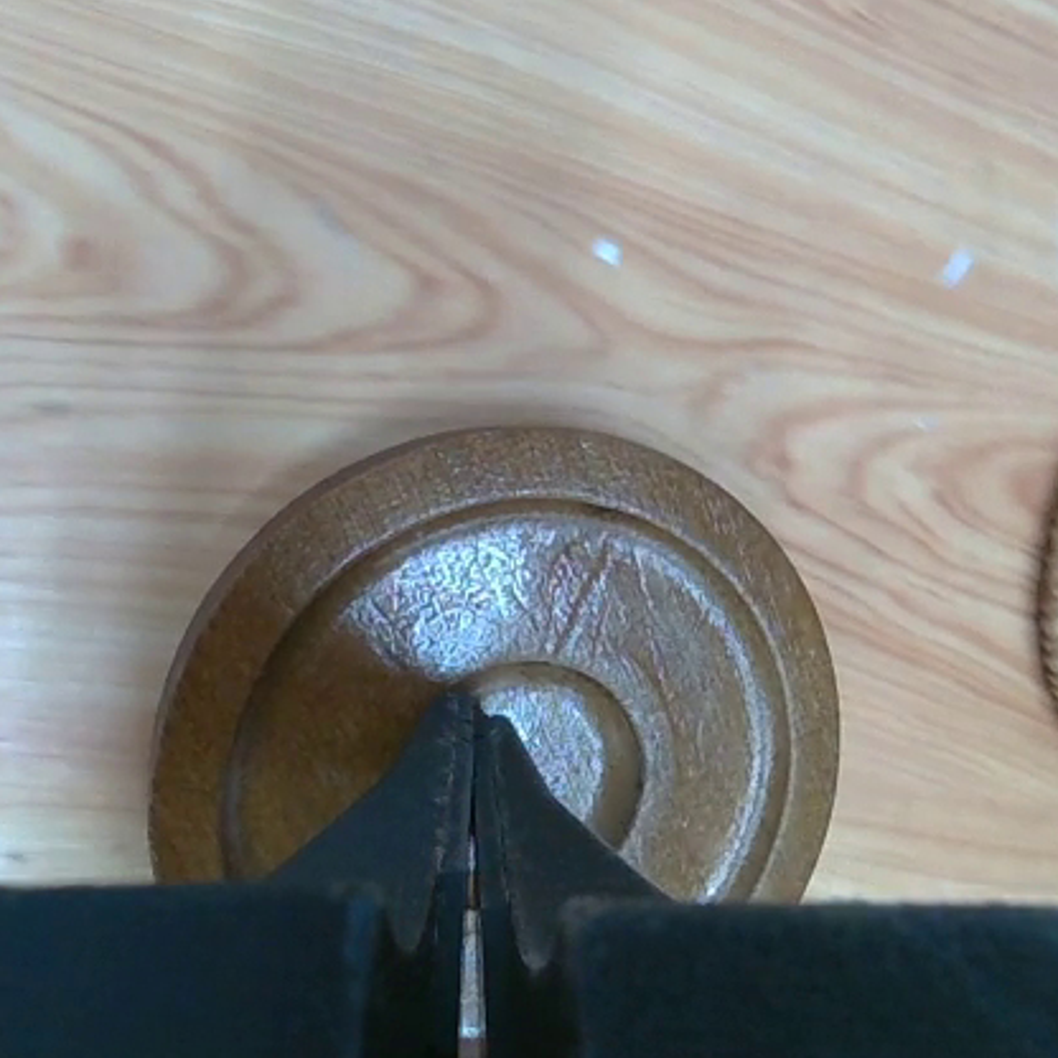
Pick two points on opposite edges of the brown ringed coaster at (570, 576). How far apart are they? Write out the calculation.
Real size ≈ 9.8 cm
Edges: (182, 647), (830, 672)
Size in the image = √((830 − 182)² + (672 − 647)²) = 648 px
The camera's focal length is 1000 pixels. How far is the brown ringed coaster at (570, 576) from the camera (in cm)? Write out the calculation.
Depth = focal length × real size ÷ size in the image = 1000 × 9.8 ÷ 648 = 15.1 cm
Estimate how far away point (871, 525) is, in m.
0.171
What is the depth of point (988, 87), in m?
0.159
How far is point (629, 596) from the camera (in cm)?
14.5
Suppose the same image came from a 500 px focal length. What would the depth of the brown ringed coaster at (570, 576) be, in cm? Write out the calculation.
Depth = focal length × real size ÷ size in the image = 500 × 9.8 ÷ 648 = 7.6 cm
